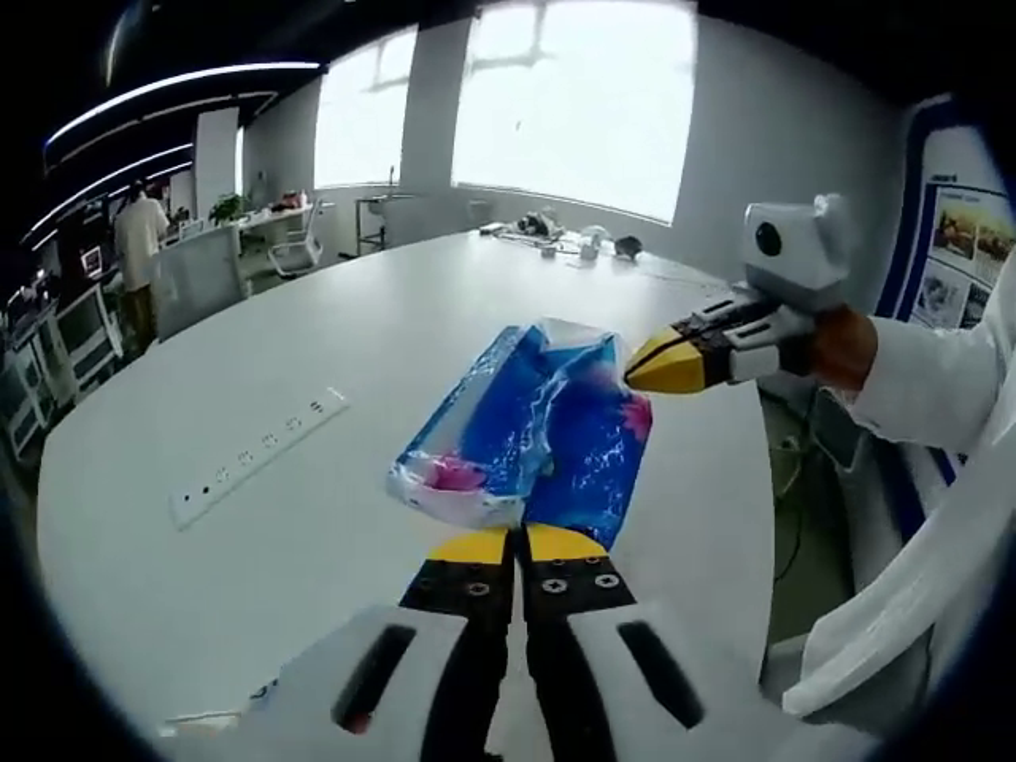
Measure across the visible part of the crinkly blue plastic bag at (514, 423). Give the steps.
Actual span: about 10.2 cm
Opposite edges: (442, 403), (640, 459)
Span in the image = sqrt((640 - 442)^2 + (459 - 403)^2) = 206 px
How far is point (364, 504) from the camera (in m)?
0.29
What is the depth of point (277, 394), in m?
0.40
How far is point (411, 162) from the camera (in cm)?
243.1
